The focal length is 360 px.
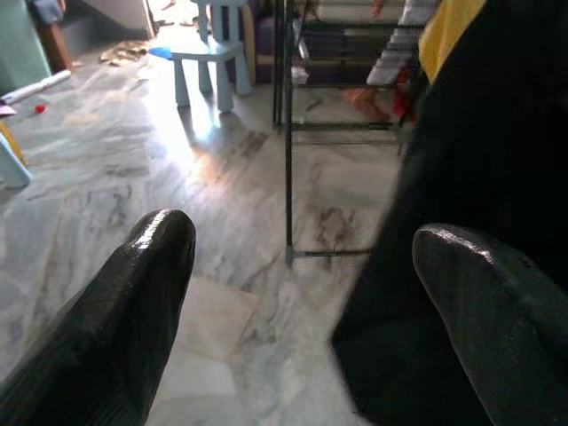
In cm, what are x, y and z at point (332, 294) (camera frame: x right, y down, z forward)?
(11.8, 22.5, 99.5)

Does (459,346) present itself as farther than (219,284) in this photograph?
No

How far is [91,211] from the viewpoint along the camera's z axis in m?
1.231

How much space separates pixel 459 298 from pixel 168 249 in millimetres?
66

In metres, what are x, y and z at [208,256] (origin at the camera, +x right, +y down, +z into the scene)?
(-0.245, 0.132, 1.092)

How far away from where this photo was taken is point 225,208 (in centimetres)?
126.3

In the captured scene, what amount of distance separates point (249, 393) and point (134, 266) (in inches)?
32.66

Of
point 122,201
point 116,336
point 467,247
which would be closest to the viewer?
point 116,336

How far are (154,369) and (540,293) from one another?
75mm

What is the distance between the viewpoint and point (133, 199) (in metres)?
1.287

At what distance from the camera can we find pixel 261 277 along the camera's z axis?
1033mm

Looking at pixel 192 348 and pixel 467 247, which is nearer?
pixel 467 247

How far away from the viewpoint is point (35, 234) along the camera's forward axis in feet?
3.750

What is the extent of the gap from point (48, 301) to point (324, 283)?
74.3 cm

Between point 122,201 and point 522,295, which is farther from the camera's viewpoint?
point 122,201

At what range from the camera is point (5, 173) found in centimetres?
128.8

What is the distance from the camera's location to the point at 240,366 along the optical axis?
2.764ft

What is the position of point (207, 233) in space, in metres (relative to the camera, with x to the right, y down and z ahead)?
(-0.264, 0.069, 1.165)

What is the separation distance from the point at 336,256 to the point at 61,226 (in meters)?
0.893

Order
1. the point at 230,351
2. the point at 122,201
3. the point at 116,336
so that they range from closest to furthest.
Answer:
the point at 116,336 < the point at 230,351 < the point at 122,201

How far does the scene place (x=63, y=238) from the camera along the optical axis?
1.131 m

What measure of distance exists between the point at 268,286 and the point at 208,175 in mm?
591

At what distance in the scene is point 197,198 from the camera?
1.299 m
